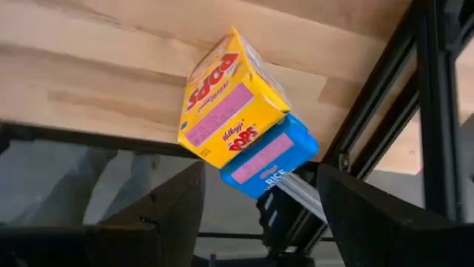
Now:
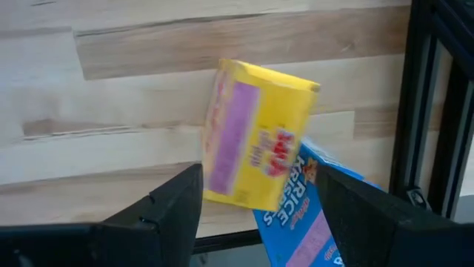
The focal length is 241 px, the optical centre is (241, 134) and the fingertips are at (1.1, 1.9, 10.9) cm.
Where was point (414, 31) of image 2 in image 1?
[402, 28]
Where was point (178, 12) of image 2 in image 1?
out of view
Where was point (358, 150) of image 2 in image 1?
[318, 111]
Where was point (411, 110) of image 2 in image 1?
[370, 93]
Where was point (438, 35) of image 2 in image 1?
[417, 37]
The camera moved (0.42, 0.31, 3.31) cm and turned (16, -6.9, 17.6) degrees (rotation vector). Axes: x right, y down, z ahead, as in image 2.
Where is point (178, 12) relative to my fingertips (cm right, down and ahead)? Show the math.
In image 1: out of view, so can't triangulate
Depth by eye ≈ 20.5 cm
Right of the camera = (x - centre x) × depth / focal length = (178 - 241) × 20.5 / 241 = -5.4 cm
Down from the camera = (y - centre y) × depth / focal length = (12 - 134) × 20.5 / 241 = -10.4 cm
Offset = (right, down, depth) - fingertips = (-5.4, -10.4, 20.5) - (1.1, 1.9, 10.9) = (-6.5, -12.3, 9.6) cm
Would the fingertips close on that exact spot? no
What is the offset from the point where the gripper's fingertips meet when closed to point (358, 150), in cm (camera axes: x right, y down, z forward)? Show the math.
In image 1: (318, 111)
Lens distortion: small
Without the rotation = (318, 111) rotated by (-16, 6.9, -17.6) degrees = (350, 150)
Parallax in x = 350 - 358 = -8 px, too small to triangulate
Depth by eye ≈ 27.5 cm
Right of the camera = (x - centre x) × depth / focal length = (358 - 241) × 27.5 / 241 = 13.4 cm
Down from the camera = (y - centre y) × depth / focal length = (150 - 134) × 27.5 / 241 = 1.8 cm
Offset = (right, down, depth) - fingertips = (13.4, 1.8, 27.5) - (1.1, 1.9, 10.9) = (12.3, -0.1, 16.6) cm
Would the fingertips close on that exact spot? no
